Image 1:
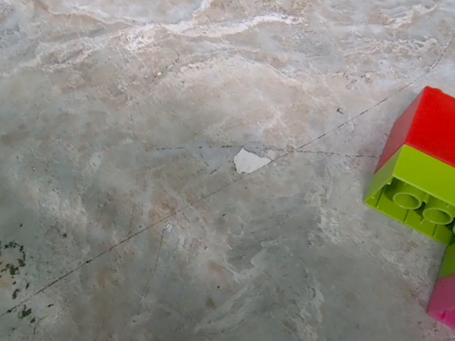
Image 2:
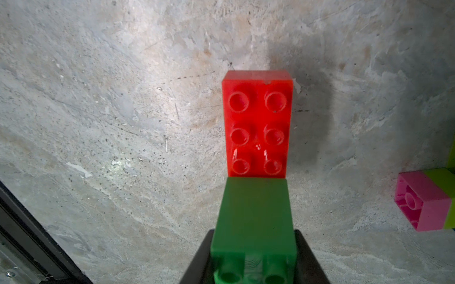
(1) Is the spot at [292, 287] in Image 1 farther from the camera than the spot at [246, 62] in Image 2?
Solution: yes
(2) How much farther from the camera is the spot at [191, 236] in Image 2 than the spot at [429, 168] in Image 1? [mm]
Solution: 42 millimetres
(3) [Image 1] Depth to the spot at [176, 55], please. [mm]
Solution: 246 millimetres
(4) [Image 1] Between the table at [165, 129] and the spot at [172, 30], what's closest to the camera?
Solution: the table at [165, 129]
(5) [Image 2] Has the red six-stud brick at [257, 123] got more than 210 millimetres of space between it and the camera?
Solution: no
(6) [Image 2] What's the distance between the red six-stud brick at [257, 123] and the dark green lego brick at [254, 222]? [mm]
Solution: 42 millimetres
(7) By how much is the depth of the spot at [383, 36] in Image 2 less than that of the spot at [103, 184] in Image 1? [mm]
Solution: 78 millimetres
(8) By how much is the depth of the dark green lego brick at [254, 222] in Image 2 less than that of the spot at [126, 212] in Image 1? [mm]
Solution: 102 millimetres
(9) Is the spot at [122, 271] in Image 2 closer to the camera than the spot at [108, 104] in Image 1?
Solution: no
